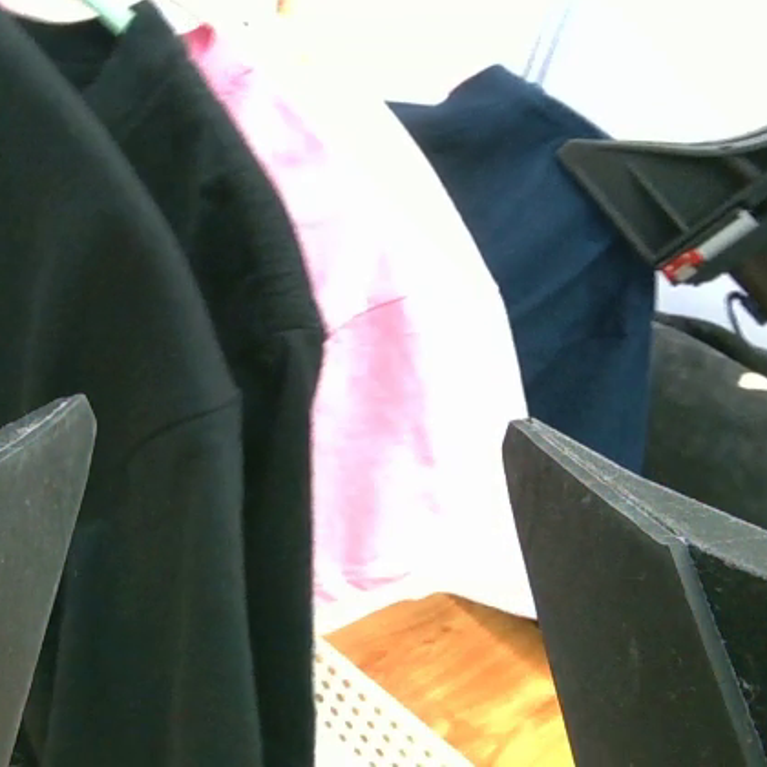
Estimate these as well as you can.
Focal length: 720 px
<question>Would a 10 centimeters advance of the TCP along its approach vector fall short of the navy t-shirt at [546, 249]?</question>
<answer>yep</answer>
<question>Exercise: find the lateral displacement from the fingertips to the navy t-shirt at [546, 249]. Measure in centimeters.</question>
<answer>right 14</answer>
